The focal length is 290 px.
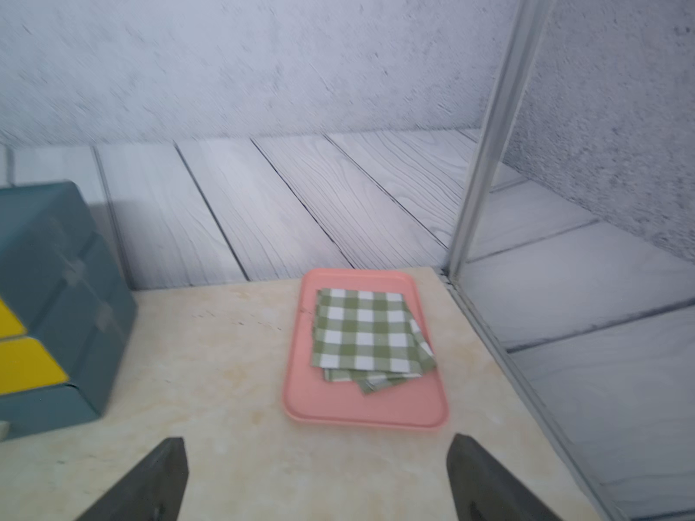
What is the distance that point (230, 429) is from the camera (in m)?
0.341

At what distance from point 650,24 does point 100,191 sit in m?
0.787

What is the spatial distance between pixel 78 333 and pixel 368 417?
0.362 metres

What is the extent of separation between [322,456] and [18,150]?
62.6cm

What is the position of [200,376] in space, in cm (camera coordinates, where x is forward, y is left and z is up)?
(39.2, 21.1, -15.6)

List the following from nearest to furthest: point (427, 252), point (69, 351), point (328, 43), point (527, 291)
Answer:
point (69, 351) → point (328, 43) → point (527, 291) → point (427, 252)

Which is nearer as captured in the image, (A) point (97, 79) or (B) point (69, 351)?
(B) point (69, 351)

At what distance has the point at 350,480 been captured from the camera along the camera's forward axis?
0.310 metres

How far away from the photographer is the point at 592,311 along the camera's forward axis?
407 millimetres

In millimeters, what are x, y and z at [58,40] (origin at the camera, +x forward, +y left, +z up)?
(370, 388, 275)

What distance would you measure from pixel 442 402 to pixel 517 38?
0.475 m

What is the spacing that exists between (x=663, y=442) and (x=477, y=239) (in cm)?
35.0

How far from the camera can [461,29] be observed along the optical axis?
439 mm

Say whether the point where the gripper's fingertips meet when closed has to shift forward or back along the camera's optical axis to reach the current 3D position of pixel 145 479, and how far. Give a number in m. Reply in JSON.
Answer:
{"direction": "back", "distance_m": 0.026}

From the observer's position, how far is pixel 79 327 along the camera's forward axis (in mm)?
316

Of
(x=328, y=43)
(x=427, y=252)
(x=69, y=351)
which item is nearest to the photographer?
(x=69, y=351)

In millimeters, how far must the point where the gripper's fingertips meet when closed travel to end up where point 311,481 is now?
276

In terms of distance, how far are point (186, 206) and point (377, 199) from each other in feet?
1.148

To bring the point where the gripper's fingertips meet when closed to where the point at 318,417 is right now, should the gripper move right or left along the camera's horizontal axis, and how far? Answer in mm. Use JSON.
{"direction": "left", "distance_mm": 30}

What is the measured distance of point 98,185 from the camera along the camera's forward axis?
1.552 ft

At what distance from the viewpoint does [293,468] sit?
315 mm

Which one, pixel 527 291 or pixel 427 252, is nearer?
pixel 527 291

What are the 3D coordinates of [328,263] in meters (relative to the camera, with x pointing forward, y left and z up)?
(0.603, 0.043, -0.009)

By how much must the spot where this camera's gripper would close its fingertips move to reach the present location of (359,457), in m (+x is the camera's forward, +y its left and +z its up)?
(0.235, -0.021, -0.156)

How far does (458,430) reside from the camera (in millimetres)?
355

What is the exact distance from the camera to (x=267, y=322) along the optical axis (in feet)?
1.576

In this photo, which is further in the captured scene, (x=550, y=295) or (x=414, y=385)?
(x=550, y=295)
